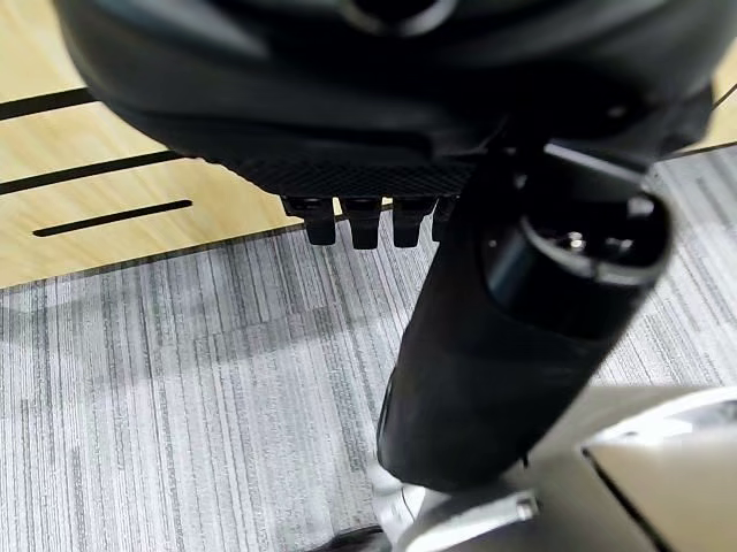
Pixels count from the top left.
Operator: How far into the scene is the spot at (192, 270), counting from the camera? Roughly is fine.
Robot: ~66 centimetres
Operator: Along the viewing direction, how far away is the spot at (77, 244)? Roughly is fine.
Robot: ~52 centimetres
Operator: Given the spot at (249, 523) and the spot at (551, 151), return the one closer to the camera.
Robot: the spot at (551, 151)
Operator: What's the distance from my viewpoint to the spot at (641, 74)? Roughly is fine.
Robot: ~4 centimetres
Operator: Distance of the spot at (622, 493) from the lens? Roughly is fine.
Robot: ~9 centimetres
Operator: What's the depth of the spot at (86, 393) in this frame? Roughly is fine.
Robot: ~58 centimetres
